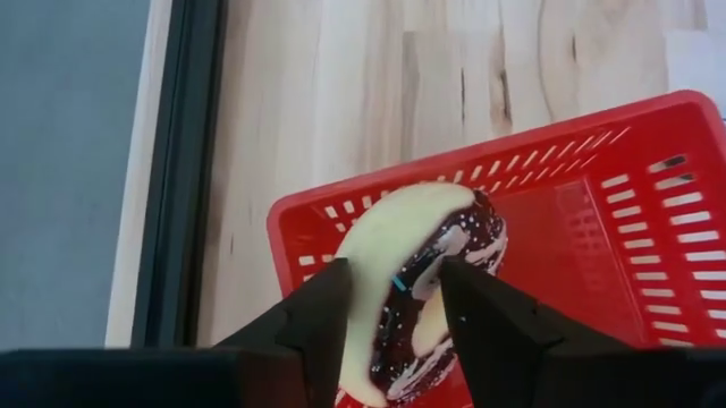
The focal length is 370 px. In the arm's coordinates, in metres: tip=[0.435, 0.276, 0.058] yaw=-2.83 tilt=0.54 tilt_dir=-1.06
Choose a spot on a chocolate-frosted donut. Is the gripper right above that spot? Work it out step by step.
Chocolate-frosted donut: pixel (422, 263)
Spot straight below the gripper: (399, 271)
Error right in the image ≈ 0.007 m
Error up in the image ≈ 0.002 m
Image right, in the arm's axes = (cos(yaw), sin(yaw)) = (cos(-2.83), sin(-2.83)) = (-0.952, -0.307)
Image up, in the arm's axes = (-sin(yaw), cos(yaw)) = (0.307, -0.952)
Move = error right × image right + error up × image up = 0.007 × (-0.952, -0.307) + 0.002 × (0.307, -0.952) = (-0.006, -0.004) m
Target = tip + move = (0.435, 0.276) + (-0.006, -0.004) = (0.429, 0.272) m
Distance to move = √((-0.006)² + (-0.004)²) = 0.007 m
Lined up (within 0.02 m)? 0.007 < 0.02, so yes
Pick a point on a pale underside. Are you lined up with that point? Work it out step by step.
Pale underside: pixel (362, 282)
Spot straight below the gripper: (399, 271)
Error right in the image ≈ -0.009 m
Error up in the image ≈ -0.003 m
Image right, in the arm's axes = (cos(yaw), sin(yaw)) = (cos(-2.83), sin(-2.83)) = (-0.952, -0.307)
Image up, in the arm's axes = (-sin(yaw), cos(yaw)) = (0.307, -0.952)
Move = error right × image right + error up × image up = -0.009 × (-0.952, -0.307) + (-0.003) × (0.307, -0.952) = (0.008, 0.006) m
Target = tip + move = (0.435, 0.276) + (0.008, 0.006) = (0.443, 0.282) m
Distance to move = √(0.008² + 0.006²) = 0.010 m
Lined up (within 0.02 m)? 0.010 < 0.02, so yes
